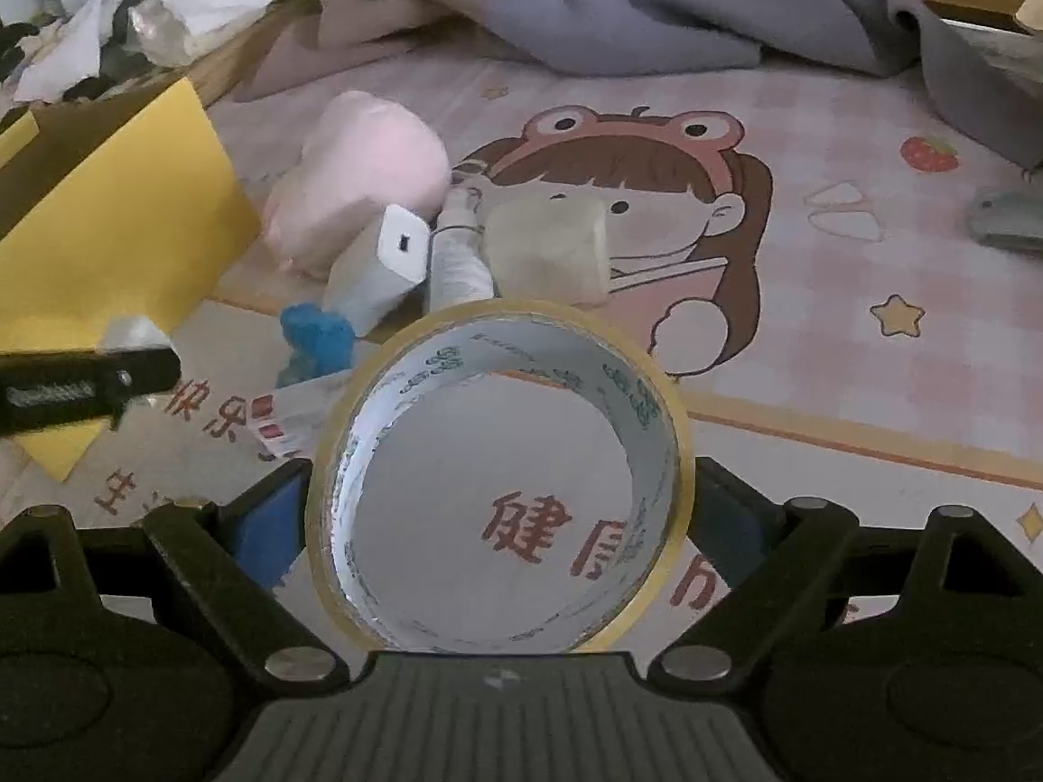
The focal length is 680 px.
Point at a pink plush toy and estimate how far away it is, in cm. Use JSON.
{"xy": [367, 156], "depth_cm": 33.6}
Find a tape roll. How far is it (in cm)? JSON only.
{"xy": [567, 348], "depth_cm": 14.4}
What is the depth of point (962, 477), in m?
0.205
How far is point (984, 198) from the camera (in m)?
0.295
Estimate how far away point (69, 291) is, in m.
0.309
